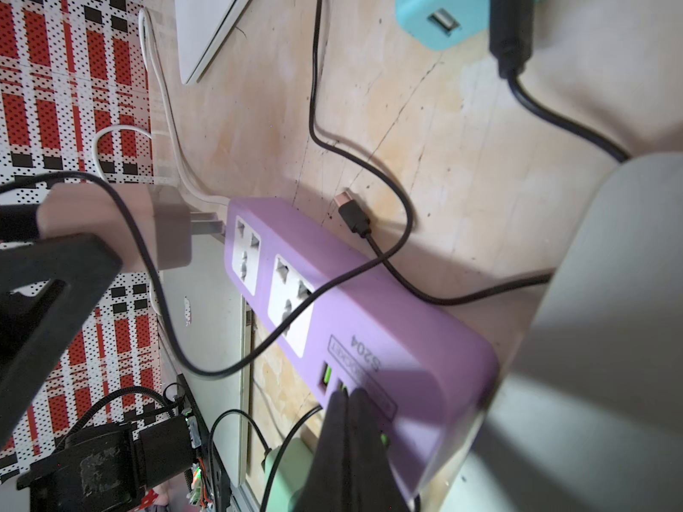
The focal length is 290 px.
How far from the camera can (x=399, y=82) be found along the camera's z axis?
4.45 inches

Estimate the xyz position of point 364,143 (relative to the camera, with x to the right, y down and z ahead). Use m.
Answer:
(0.011, -0.048, 0.130)

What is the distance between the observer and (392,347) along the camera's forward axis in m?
0.086

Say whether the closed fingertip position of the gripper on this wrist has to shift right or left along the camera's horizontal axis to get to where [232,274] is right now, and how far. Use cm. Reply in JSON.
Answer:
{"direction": "left", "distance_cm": 6.8}

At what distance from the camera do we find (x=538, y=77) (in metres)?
0.079

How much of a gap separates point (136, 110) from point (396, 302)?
2.130 feet

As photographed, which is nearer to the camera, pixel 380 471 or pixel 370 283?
pixel 380 471

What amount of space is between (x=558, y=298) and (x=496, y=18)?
65 millimetres

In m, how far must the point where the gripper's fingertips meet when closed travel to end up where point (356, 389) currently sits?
0.008

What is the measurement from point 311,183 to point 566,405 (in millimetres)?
138

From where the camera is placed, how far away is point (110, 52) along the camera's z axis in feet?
1.645

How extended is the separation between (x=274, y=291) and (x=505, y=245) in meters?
0.098

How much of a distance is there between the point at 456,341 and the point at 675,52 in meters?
0.081

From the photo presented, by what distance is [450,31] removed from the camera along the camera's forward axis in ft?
0.284

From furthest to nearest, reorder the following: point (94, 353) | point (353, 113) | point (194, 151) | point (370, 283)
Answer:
point (94, 353)
point (194, 151)
point (353, 113)
point (370, 283)

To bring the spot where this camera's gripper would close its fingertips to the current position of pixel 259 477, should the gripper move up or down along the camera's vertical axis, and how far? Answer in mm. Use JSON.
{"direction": "down", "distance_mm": 134}

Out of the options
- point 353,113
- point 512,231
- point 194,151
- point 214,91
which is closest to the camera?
point 512,231

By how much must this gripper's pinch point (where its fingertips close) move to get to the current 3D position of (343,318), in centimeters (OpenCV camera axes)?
(-0.2, -2.9, 0.6)

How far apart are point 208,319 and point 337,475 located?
26.9 cm

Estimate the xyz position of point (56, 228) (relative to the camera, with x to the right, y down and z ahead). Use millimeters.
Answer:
(-98, -9, 101)

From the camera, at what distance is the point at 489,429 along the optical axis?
0.086 m

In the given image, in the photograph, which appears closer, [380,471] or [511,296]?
[380,471]

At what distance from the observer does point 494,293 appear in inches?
3.55

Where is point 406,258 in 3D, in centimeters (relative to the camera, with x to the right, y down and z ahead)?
(2.7, 0.1, 11.8)

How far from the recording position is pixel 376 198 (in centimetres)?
12.7

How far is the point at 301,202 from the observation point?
17.2 cm

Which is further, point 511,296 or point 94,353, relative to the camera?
point 94,353
